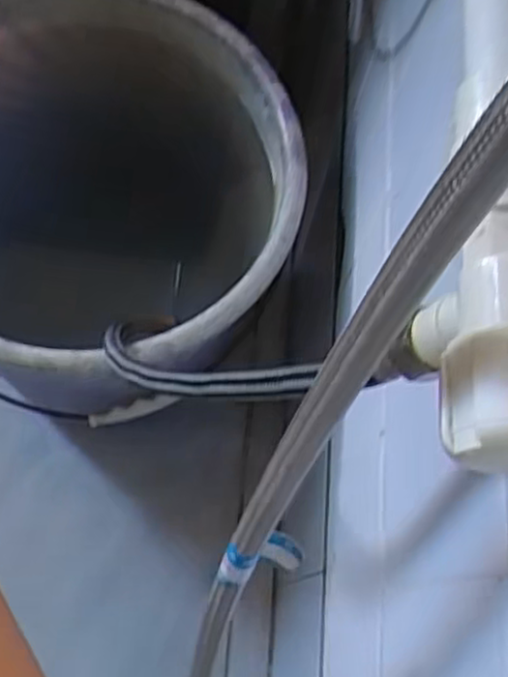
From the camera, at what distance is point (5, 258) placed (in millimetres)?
1222

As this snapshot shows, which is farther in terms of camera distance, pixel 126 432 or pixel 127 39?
pixel 126 432

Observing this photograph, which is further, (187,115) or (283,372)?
(187,115)

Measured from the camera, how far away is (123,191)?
0.814 m

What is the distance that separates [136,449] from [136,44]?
0.409 m

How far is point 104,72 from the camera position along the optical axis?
65.2 cm

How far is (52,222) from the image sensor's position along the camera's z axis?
0.921 metres

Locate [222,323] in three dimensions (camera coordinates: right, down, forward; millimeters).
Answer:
(-23, -10, 522)

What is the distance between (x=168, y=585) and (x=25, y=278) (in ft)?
2.296

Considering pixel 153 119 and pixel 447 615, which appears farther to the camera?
pixel 153 119

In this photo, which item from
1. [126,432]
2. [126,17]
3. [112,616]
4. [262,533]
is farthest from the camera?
[126,432]

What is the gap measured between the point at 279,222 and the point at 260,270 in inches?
1.53

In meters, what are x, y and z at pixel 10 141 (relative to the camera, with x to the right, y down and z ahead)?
(-0.234, -0.188, 0.701)

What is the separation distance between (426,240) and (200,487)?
0.627 meters

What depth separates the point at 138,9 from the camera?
627 millimetres

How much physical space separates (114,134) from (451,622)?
554 millimetres

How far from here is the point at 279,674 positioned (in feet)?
2.345

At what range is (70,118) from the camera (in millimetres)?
681

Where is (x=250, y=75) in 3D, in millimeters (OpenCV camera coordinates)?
(-5, -211, 613)

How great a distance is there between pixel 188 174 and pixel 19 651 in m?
0.624

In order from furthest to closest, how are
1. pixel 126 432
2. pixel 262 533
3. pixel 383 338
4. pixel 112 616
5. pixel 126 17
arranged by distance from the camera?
pixel 126 432 → pixel 112 616 → pixel 126 17 → pixel 262 533 → pixel 383 338

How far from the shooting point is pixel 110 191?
32.09 inches

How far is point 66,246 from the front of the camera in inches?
48.26
